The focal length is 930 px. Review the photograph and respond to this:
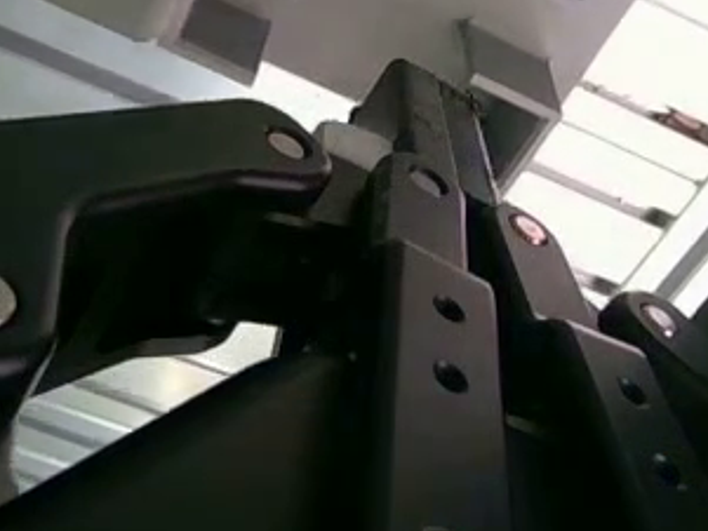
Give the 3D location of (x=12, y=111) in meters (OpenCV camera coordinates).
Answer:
(-0.132, -0.060, 0.355)

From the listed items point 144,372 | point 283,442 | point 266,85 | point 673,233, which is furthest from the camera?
point 144,372

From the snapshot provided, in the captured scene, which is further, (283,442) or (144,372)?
(144,372)

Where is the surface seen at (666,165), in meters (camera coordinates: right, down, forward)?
(0.122, -0.039, 0.359)

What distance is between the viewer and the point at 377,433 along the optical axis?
0.075 meters

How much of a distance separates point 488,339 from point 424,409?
0.017 metres

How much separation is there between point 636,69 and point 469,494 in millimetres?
291

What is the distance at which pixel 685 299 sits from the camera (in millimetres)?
397

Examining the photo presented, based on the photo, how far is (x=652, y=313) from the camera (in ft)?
0.392

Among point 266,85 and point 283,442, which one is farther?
point 266,85

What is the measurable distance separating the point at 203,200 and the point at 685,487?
55 millimetres

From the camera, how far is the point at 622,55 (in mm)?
329

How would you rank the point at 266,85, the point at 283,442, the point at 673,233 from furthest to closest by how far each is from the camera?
the point at 673,233 > the point at 266,85 > the point at 283,442

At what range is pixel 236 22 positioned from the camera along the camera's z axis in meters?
0.310

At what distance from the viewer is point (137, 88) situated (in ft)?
1.135

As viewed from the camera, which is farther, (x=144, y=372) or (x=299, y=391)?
(x=144, y=372)

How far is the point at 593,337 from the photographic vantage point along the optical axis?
4.03 inches

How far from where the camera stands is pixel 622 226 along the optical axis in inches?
14.83

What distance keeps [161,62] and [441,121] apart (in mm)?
217

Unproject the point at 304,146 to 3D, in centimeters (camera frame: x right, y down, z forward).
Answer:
(-0.6, -1.5, 11.4)

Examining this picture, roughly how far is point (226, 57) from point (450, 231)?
0.647ft

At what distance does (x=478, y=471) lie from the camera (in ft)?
0.248

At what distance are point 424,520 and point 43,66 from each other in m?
0.314
